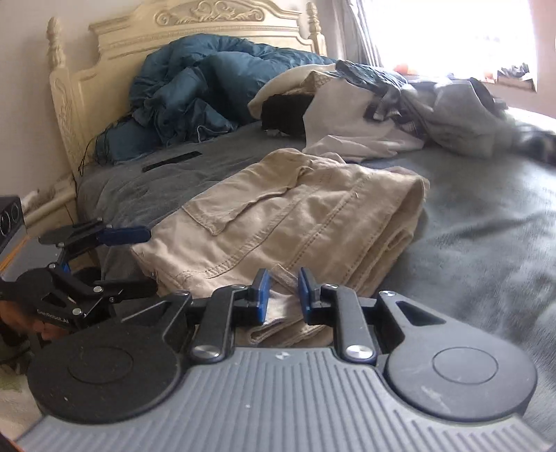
measured depth of the spot at (479,132):
30.3 cm.
distance camera to the blue duvet at (195,90):
76.9 cm.
depth to the cream headboard at (208,24):
105.0 cm.
3D distance between the cream headboard at (208,24) and the blue duvet at (195,90):
66.1 cm.
